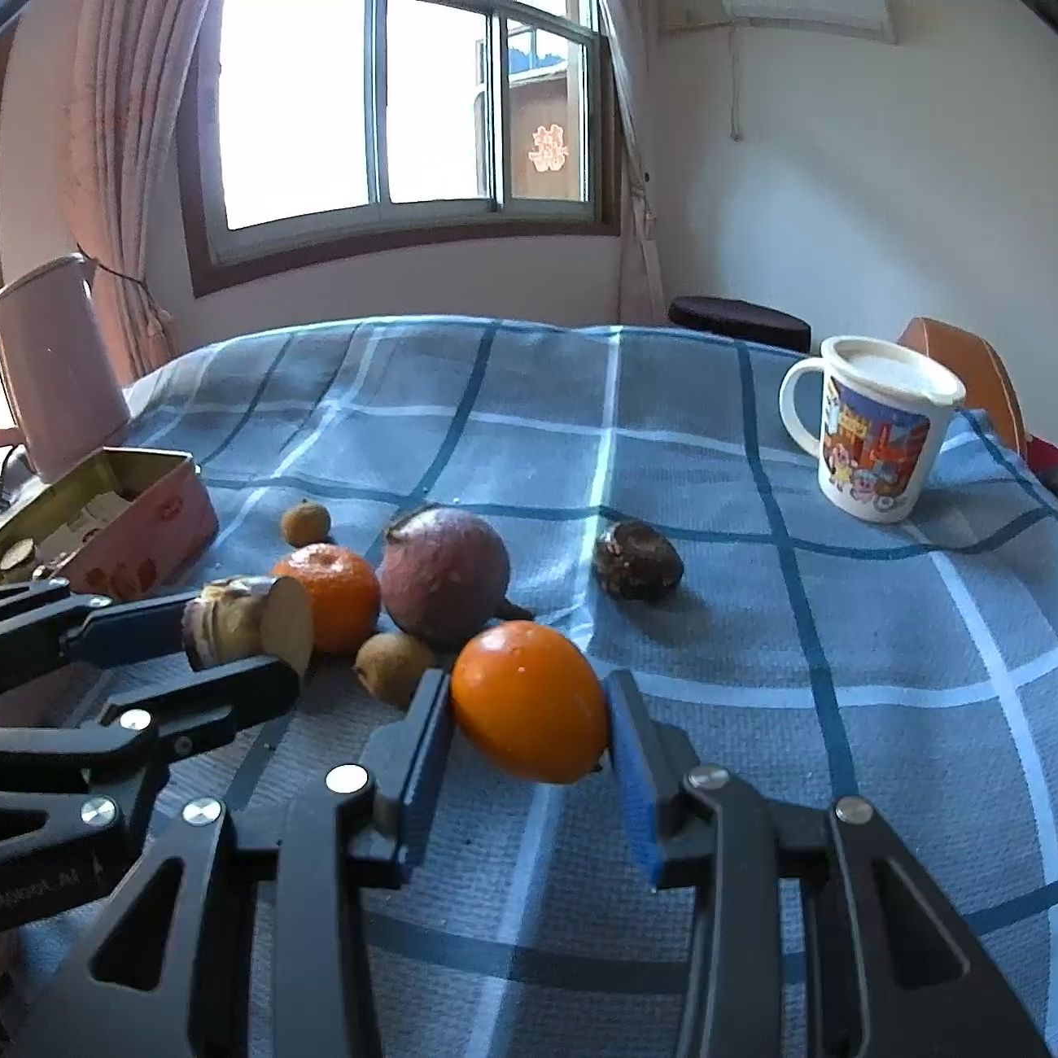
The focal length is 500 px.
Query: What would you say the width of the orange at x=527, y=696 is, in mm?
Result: 40 millimetres
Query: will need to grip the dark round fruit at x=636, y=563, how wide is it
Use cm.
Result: 3.8 centimetres
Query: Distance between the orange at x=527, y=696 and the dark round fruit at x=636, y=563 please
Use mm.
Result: 113 millimetres
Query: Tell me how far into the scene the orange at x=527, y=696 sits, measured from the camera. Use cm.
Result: 10.3 centimetres
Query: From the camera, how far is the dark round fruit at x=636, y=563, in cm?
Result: 20.3 centimetres
